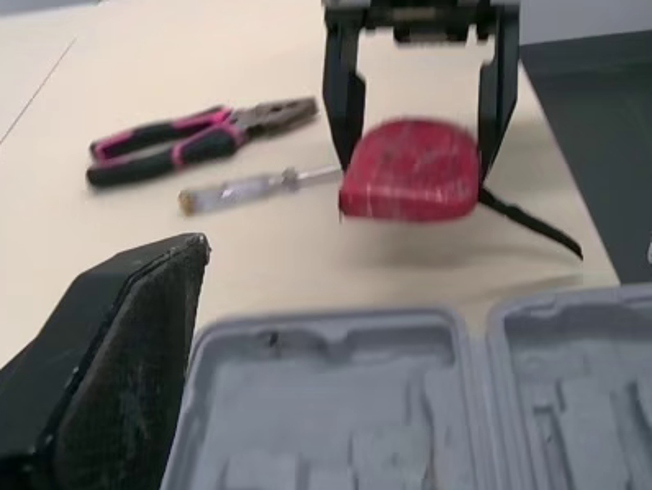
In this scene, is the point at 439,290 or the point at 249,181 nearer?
the point at 439,290

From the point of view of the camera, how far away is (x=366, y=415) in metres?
0.263

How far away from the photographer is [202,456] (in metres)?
0.263

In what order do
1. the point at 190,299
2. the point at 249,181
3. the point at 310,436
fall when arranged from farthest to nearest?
the point at 249,181
the point at 310,436
the point at 190,299

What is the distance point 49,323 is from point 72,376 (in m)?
0.010

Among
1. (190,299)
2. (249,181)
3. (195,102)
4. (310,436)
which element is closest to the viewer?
(190,299)

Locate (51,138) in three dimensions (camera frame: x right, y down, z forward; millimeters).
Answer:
(-202, -79, 489)

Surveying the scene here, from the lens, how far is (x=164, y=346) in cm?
8.4

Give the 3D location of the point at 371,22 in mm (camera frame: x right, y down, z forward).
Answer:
(21, -100, 283)

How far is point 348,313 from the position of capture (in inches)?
11.12

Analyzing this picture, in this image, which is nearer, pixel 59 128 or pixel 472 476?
pixel 472 476

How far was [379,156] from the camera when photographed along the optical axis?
285mm

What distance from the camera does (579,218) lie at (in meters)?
0.323

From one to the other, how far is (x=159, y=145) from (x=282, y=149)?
91mm

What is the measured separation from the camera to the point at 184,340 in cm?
9.4

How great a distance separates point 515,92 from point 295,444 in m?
0.172

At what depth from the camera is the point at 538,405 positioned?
244 mm

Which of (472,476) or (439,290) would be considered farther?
(439,290)

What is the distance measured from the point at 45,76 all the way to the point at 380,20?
399 millimetres

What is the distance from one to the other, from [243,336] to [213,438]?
4.3 centimetres

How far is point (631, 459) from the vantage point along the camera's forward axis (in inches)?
8.86

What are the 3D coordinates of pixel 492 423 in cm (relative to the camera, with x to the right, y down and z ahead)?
(6.1, 6.4, 23.5)

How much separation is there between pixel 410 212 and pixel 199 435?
123 mm
